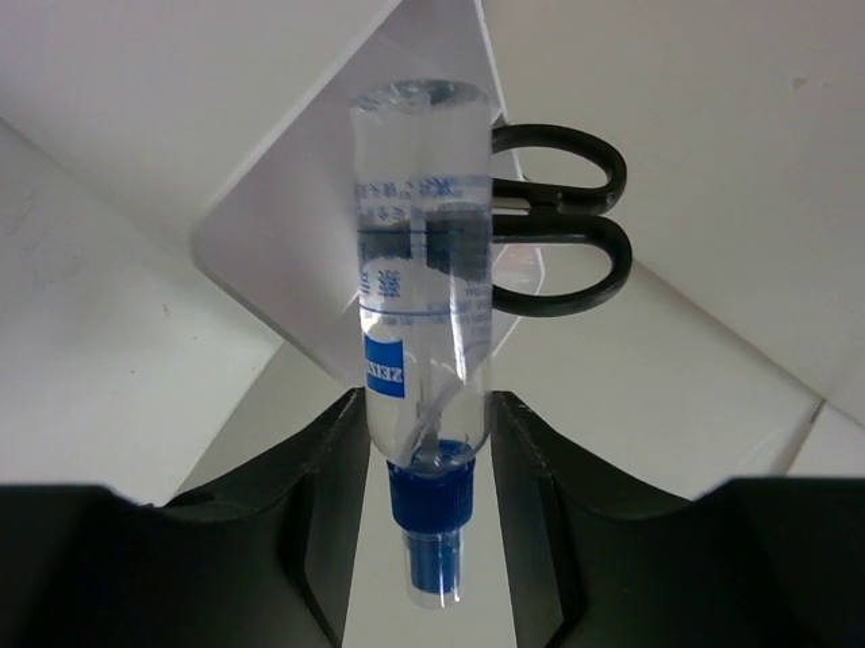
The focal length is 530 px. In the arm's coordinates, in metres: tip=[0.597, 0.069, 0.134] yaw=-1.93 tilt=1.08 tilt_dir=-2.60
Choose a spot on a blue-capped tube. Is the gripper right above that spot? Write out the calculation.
Blue-capped tube: pixel (422, 131)
Spot straight below the gripper: (92, 164)
Error right in the picture ≈ 0.045 m
Error up in the picture ≈ 0.049 m
Picture right, in the arm's axes = (cos(yaw), sin(yaw)) = (cos(-1.93), sin(-1.93)) = (-0.352, -0.936)
Picture up, in the arm's axes = (-sin(yaw), cos(yaw)) = (0.936, -0.352)
Move = error right × picture right + error up × picture up = 0.045 × (-0.352, -0.936) + 0.049 × (0.936, -0.352) = (0.030, -0.059) m
New position = tip + move = (0.597, 0.069) + (0.030, -0.059) = (0.627, 0.010) m
Distance to move = √(0.030² + (-0.059)²) = 0.066 m
Lined up (within 0.02 m)? 0.066 ≥ 0.02, so no
